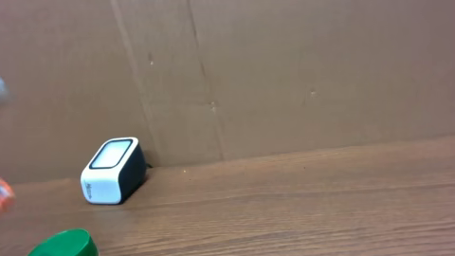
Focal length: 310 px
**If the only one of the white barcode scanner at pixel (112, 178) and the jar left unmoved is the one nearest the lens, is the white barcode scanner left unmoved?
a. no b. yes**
a

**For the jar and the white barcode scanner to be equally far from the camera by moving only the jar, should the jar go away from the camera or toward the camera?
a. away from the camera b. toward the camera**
a

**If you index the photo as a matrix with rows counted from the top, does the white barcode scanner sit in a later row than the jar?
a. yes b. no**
b

